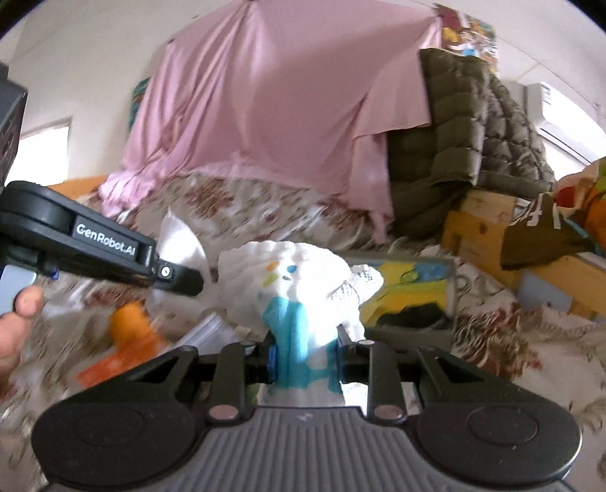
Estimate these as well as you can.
how far away is the pink sheet near (265, 114) from the camera in this shot
Report lengths in inches. Round it. Digits only. 39
Can you tell how far pixel (257, 183) is from the camera in inches? Round it. Digits only. 32
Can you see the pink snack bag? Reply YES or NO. NO
Is an olive quilted jacket in the frame? Reply YES or NO. YES
